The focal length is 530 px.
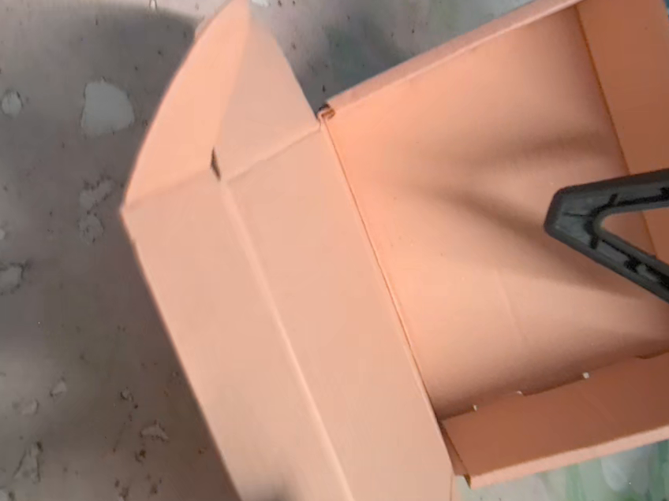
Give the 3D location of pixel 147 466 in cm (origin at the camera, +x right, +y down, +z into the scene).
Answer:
(-5.5, 6.2, 15.2)

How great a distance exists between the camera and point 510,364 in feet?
0.91

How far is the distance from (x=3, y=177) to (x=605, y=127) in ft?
0.76

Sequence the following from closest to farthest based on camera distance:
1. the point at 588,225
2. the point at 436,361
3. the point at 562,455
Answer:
the point at 588,225 < the point at 562,455 < the point at 436,361

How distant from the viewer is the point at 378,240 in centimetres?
25.6

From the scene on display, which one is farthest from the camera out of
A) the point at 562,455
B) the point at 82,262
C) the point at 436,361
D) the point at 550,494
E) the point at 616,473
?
the point at 616,473

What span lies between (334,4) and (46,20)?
160 mm

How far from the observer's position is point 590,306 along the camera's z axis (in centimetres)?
27.5

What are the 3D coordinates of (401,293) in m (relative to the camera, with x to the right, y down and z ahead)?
(0.025, 0.019, 0.261)

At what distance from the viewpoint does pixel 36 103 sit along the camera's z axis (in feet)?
0.46

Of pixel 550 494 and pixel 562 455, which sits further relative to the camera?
pixel 550 494

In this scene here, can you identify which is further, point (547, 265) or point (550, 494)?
point (550, 494)

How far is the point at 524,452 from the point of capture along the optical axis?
0.25 metres

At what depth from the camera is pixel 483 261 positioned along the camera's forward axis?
26.4 cm

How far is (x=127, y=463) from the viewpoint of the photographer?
14.7cm

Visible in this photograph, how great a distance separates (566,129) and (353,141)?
0.268 feet

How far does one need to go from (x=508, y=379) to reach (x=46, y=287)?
8.39 inches

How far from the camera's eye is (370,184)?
0.822ft

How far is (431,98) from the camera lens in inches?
9.73

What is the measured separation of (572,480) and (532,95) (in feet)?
0.81

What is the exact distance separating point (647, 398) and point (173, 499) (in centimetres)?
19.5

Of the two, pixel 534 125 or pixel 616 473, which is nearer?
pixel 534 125

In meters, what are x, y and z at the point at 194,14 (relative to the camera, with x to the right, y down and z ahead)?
(-0.053, -0.084, 0.199)
